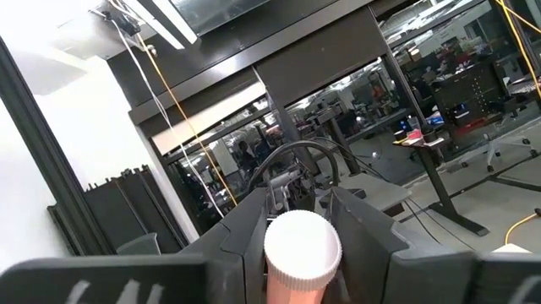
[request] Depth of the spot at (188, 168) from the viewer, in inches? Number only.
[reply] 143.2
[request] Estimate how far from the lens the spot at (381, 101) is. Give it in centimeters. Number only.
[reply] 348.9
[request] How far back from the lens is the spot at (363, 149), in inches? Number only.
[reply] 139.1
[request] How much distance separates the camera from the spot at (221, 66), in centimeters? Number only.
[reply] 331.2
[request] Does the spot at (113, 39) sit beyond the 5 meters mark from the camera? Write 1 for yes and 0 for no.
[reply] 0
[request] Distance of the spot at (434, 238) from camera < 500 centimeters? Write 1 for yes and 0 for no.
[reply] 1
